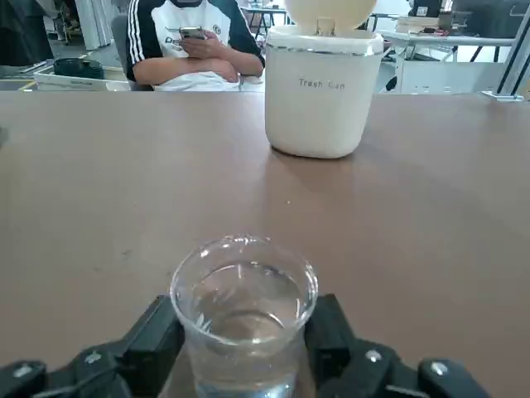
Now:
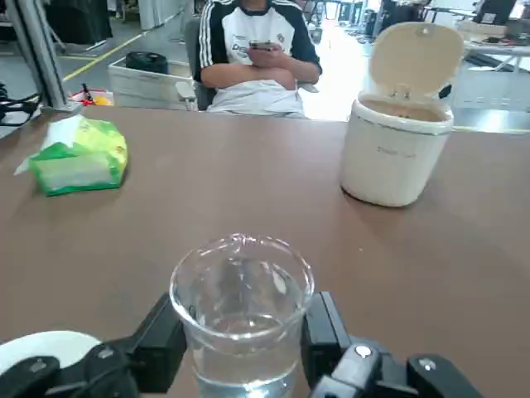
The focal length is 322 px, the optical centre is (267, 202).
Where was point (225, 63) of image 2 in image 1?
[159, 57]
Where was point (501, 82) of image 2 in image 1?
[442, 70]
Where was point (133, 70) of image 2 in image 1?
[63, 77]
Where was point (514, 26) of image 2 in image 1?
[446, 17]
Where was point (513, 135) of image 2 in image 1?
[454, 95]
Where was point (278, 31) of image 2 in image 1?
[214, 23]
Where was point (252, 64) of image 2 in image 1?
[188, 56]
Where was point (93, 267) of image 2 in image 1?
out of view
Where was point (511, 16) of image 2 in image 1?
[442, 10]
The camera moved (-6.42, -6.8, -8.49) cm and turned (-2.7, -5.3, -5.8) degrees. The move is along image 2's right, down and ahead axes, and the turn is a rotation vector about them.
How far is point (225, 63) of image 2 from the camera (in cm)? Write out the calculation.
Match in image 1: (159, 57)
Lens distortion: small
Corrected for the turn = (159, 57) rotated by (2.7, 5.3, 5.8) degrees = (205, 33)
Parallax in y = 33 - 63 = -30 px
Pixels from centre = 33 - 202 = -169 px
Depth = (focal length * move down - pixels from centre * move ahead) / parallax = (322 * (-6.8) - (-169) * (-8.49)) / (-30) = (-2189.6 - 1434.81) / (-30) = -3624.41 / (-30) = 120.8 cm
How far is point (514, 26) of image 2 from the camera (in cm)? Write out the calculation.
Match in image 1: (446, 17)
Lens distortion: small
Corrected for the turn = (446, 17) rotated by (2.7, 5.3, 5.8) degrees = (514, 6)
Parallax in y = 6 - 26 = -20 px
Pixels from centre = 6 - 202 = -196 px
Depth = (focal length * move down - pixels from centre * move ahead) / parallax = (322 * (-6.8) - (-196) * (-8.49)) / (-20) = (-2189.6 - 1664.04) / (-20) = -3853.64 / (-20) = 192.7 cm
